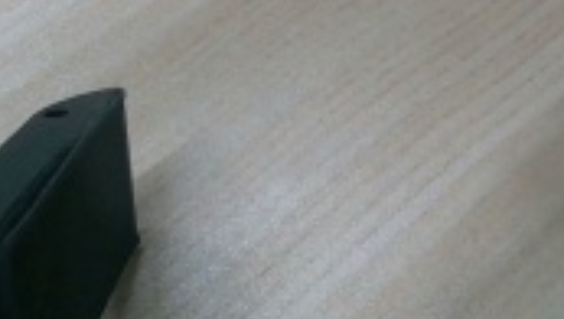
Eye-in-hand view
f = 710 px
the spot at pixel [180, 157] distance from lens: 118 mm.
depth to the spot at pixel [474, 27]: 126 mm.
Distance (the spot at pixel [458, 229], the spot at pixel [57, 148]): 63 mm.
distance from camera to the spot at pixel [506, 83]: 121 mm.
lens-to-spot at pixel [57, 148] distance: 79 mm.
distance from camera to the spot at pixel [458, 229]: 112 mm.
